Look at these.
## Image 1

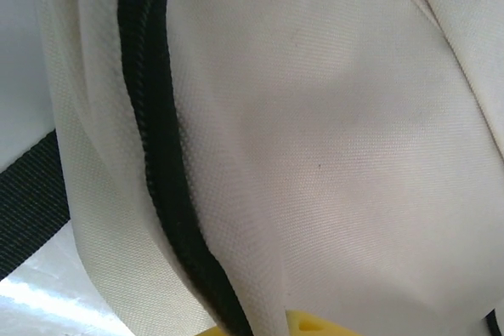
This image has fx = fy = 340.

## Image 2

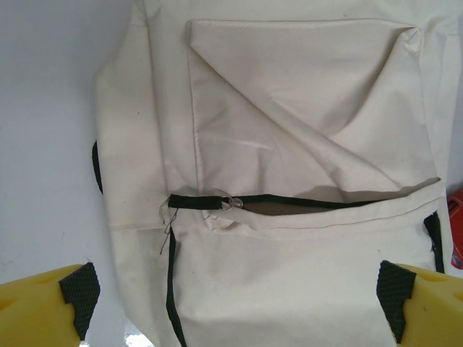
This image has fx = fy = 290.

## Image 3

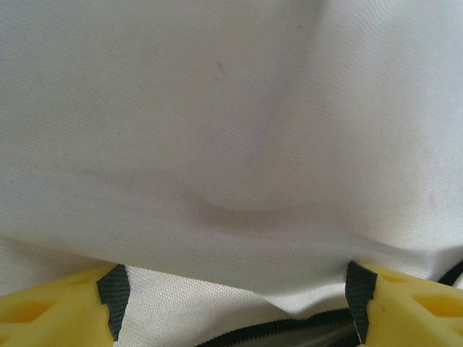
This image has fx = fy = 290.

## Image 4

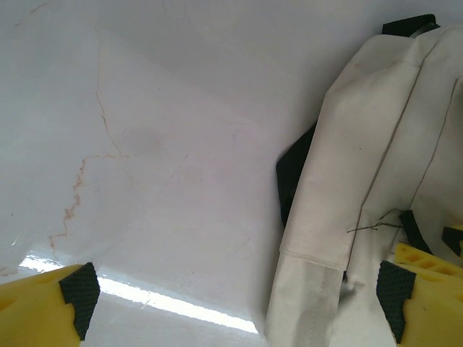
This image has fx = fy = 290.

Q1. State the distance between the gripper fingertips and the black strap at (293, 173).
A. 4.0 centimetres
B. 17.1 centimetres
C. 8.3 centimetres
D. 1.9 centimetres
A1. B

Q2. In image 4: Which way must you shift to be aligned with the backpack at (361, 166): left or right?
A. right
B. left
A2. A

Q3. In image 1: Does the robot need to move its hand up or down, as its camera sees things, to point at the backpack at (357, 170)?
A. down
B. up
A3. B

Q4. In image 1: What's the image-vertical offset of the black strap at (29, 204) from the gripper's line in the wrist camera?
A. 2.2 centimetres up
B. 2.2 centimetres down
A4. A

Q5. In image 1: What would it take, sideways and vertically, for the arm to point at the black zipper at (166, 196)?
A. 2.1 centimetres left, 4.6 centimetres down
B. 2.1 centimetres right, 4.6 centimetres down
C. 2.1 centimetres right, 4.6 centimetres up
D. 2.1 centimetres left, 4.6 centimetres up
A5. D

